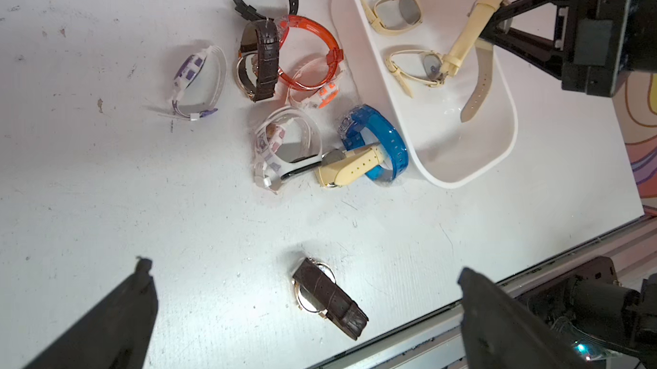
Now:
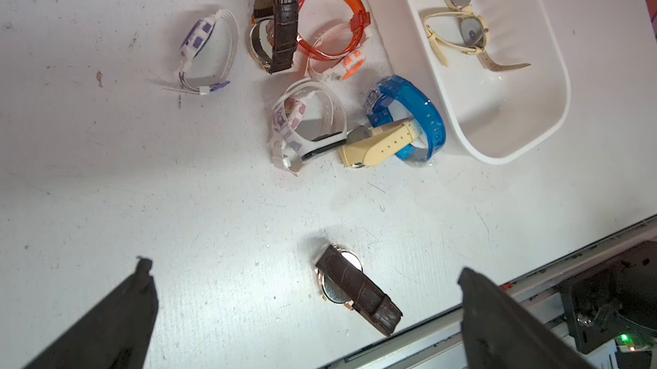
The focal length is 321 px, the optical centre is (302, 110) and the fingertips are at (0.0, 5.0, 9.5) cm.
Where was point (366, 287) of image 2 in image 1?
[336, 295]
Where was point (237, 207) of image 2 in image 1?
[222, 222]
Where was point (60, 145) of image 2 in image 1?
[62, 165]
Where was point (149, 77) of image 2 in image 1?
[145, 104]
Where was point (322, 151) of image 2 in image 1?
[299, 172]
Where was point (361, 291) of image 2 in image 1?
[331, 298]
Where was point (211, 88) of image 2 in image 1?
[200, 114]
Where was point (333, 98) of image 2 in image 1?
[310, 124]
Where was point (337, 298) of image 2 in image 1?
[312, 307]
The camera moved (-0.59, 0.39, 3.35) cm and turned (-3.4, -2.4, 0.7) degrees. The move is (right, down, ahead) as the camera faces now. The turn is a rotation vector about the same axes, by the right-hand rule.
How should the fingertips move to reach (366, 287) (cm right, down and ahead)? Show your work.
Same point in image 1: (336, 295)
Lens distortion: small
Corrected for the turn = (336, 295) rotated by (3.4, 2.4, -0.7) degrees = (350, 271)
Disparity in x = 350 − 366 = -16 px
Pixels from centre = 350 − 302 = 48 px
Depth = (focal length × move right − pixels from centre × move ahead) / disparity = (321 × (-0.59) − 48 × 3.35) / (-16) = (-189.39 − 160.8) / (-16) = -350.19 / (-16) = 21.9 cm
Right of the camera ≈ 4.4 cm
Down from the camera ≈ 11.3 cm
From the fingertips = (right, down, depth) − fingertips = (4.4, 11.3, 21.9) − (0.0, 5.0, 9.5) = (4.4, 6.3, 12.4) cm
Is that point where the fingertips would close? no
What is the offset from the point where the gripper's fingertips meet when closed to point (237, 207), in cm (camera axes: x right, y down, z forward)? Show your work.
Same point in image 1: (222, 222)
Lens distortion: small
Corrected for the turn = (222, 222) rotated by (3.4, 2.4, -0.7) degrees = (239, 201)
Disparity in y = 201 − 207 = -6 px, too small to triangulate
Depth ≈ 25.3 cm
Right of the camera ≈ -5.1 cm
Down from the camera ≈ 7.1 cm
From the fingertips = (right, down, depth) − fingertips = (-5.1, 7.1, 25.3) − (0.0, 5.0, 9.5) = (-5.1, 2.1, 15.8) cm
Is that point where the fingertips would close? no
